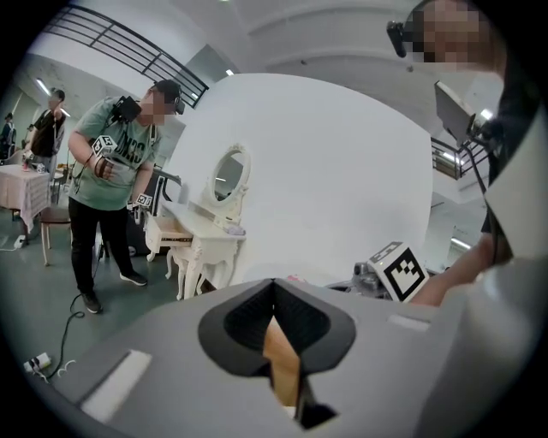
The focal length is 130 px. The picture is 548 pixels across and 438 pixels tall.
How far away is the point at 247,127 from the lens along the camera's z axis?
130.0 cm

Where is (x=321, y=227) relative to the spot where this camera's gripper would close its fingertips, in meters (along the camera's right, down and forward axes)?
(0.321, 0.003, 0.739)

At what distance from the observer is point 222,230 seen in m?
0.997

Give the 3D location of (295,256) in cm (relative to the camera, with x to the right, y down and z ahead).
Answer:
(16.1, 26.8, 89.7)

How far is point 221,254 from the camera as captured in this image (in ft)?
3.057

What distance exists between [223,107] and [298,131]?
63.84 inches

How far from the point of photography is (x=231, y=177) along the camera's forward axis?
1293 millimetres

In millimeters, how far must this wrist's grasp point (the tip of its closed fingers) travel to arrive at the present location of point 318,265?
817

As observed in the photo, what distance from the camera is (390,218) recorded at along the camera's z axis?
2.163 feet

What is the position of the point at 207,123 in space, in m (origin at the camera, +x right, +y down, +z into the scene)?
(-1.112, -1.622, 1.761)

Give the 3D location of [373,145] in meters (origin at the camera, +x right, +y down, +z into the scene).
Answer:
(0.741, -0.547, 0.734)

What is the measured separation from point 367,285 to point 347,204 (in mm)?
762

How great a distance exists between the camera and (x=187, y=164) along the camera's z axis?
180.3 centimetres

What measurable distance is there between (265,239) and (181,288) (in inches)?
34.99

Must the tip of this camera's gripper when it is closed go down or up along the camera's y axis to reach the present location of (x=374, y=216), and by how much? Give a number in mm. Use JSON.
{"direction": "up", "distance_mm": 72}

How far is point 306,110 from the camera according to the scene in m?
1.003

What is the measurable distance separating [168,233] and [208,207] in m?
0.639

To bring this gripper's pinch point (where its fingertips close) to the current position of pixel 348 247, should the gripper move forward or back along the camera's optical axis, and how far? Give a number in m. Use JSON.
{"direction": "forward", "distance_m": 0.645}

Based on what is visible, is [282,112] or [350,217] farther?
[282,112]

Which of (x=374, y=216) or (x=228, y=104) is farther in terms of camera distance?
(x=228, y=104)

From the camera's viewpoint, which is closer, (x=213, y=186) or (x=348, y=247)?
(x=348, y=247)

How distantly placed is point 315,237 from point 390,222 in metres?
0.504

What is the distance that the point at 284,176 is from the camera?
39.98 inches

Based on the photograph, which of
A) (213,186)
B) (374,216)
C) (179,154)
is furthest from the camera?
(179,154)

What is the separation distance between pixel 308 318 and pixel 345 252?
844mm

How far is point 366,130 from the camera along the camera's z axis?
761mm

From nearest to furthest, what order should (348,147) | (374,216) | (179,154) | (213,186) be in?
1. (374,216)
2. (348,147)
3. (213,186)
4. (179,154)
